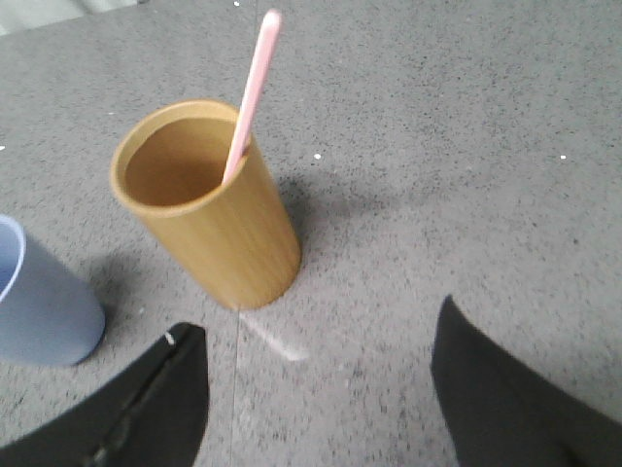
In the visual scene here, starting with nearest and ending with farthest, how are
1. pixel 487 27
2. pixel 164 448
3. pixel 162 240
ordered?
pixel 164 448
pixel 162 240
pixel 487 27

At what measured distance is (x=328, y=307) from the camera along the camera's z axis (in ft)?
1.114

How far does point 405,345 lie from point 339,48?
0.313 meters

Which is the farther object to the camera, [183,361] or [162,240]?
[162,240]

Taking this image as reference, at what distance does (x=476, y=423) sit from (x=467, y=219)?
28.0cm

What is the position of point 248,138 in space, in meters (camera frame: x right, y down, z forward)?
(-0.030, -0.043, 0.244)

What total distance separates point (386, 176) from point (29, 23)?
550mm

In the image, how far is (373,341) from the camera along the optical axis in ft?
1.050

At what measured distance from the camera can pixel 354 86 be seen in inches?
17.94

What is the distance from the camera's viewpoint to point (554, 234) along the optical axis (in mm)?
332

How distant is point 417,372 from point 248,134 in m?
0.182

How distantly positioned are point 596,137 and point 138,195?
33.3 cm

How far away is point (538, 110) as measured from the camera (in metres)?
0.392

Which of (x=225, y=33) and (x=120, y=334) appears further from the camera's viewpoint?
(x=225, y=33)

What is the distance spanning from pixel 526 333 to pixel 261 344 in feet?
0.568

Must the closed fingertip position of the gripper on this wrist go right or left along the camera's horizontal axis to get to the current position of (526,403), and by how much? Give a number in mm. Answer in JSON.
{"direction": "right", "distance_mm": 31}

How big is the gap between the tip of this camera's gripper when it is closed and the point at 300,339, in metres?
0.221

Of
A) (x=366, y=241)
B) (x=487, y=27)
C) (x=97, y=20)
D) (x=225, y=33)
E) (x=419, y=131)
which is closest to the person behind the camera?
(x=366, y=241)

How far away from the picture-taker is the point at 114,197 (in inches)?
17.57

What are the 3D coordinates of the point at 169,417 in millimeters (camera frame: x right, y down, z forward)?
(-26, 37, 91)

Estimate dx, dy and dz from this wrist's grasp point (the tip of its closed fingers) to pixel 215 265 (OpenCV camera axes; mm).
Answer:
(-59, -6, 173)

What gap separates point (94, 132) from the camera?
502 millimetres

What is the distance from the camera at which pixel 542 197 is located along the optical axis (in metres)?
0.349

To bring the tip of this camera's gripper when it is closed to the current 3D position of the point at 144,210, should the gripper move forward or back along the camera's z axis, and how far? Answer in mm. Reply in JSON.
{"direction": "forward", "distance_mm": 132}

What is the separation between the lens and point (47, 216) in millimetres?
452

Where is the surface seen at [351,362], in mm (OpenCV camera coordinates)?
(29, 92, 316)

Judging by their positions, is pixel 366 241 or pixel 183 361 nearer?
pixel 183 361
